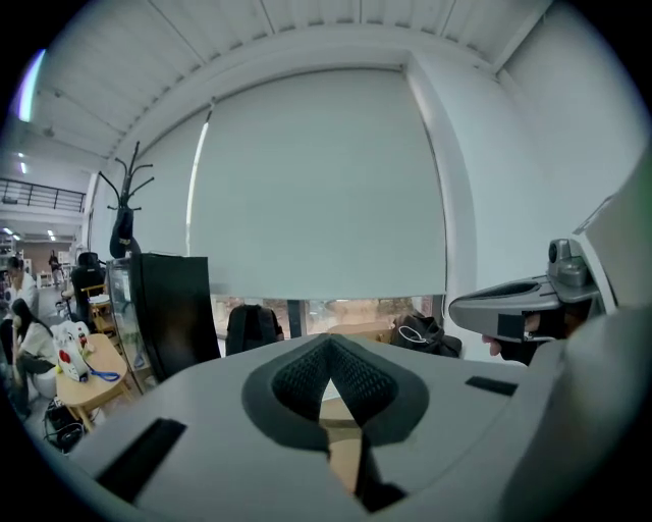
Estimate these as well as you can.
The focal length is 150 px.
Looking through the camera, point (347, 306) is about 1136 mm away.
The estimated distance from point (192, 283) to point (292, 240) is 537 mm.
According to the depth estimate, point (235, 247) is 847 mm from the camera.
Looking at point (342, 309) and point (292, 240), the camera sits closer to point (292, 240).
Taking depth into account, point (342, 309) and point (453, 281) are 769 mm apart.
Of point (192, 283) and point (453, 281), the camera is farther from point (453, 281).
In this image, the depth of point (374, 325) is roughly 739 mm.
